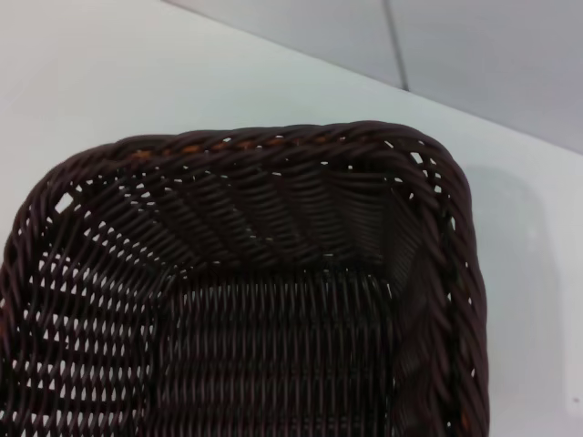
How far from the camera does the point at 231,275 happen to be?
348 millimetres
